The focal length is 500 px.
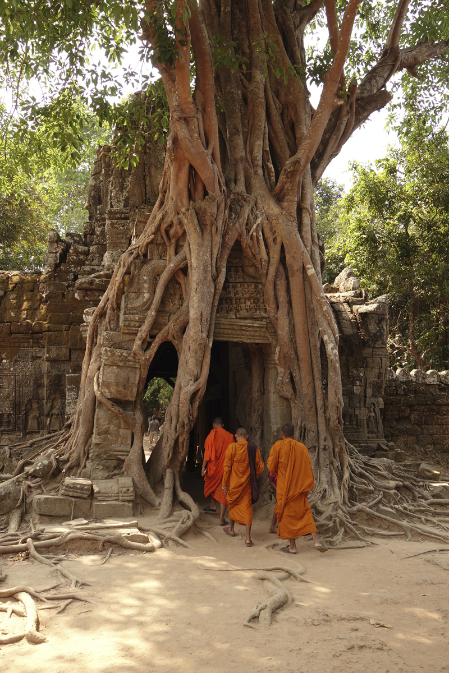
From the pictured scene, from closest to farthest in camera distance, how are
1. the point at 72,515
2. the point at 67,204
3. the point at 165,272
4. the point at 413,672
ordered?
the point at 413,672
the point at 72,515
the point at 165,272
the point at 67,204

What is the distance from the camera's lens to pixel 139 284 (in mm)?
5637

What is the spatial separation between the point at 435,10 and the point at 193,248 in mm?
4597

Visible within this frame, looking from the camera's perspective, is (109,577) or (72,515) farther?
(72,515)

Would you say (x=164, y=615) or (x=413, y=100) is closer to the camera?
(x=164, y=615)

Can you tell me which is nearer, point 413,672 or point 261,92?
point 413,672

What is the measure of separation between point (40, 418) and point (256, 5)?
621 centimetres

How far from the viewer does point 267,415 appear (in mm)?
6051

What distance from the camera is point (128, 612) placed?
2.95 meters

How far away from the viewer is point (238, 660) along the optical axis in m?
2.47

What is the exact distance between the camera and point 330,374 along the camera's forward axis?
215 inches

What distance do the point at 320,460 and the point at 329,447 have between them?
0.19 metres

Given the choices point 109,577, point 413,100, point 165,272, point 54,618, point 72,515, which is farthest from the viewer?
point 413,100

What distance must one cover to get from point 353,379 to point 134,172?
4691mm

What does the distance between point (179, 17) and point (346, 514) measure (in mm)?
5100

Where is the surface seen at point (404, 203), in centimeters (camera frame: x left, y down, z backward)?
(-375, -278, -1037)

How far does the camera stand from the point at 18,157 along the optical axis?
7.25 meters

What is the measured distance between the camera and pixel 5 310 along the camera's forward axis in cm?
742

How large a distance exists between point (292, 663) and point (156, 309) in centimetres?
372

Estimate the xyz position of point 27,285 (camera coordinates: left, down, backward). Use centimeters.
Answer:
(302, -79, -762)

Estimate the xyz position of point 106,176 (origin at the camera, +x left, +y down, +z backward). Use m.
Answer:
(1.94, -2.62, -8.16)

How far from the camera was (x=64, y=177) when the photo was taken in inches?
749

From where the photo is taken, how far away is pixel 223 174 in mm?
6137
